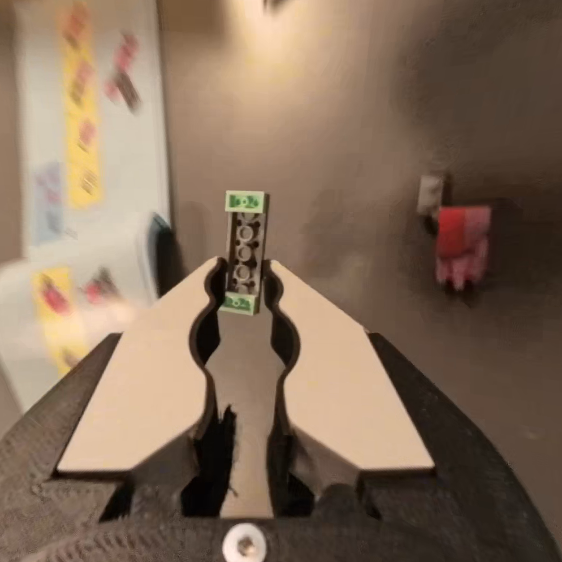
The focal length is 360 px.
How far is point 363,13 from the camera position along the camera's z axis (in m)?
0.17

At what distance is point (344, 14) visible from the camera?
0.18 meters

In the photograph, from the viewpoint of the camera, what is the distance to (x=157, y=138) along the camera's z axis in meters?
0.21

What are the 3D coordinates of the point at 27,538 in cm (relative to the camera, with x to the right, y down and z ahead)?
(-3.9, 3.9, 4.8)

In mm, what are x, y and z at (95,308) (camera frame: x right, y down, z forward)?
(-102, 15, 186)

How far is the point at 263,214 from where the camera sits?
0.14 metres

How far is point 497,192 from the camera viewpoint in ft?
0.49

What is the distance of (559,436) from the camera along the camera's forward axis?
0.13m

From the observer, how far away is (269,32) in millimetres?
191

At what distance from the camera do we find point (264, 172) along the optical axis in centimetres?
18.4

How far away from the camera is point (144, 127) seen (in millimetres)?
214
